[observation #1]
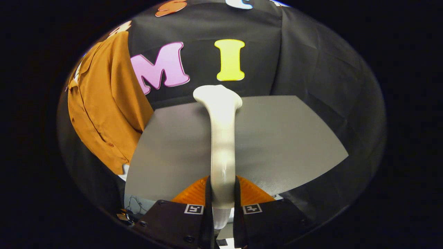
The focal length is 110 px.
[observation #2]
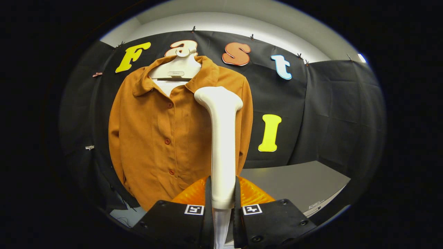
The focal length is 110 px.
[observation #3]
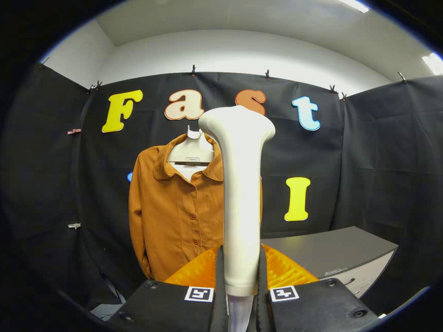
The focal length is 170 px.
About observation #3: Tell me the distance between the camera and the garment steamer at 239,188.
12.2 centimetres
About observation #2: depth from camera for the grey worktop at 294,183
30.7 centimetres
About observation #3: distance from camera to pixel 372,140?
73.2 centimetres
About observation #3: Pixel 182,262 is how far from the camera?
46.3 centimetres
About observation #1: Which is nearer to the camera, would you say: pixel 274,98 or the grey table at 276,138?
the grey table at 276,138
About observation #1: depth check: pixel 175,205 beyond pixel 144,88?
nope
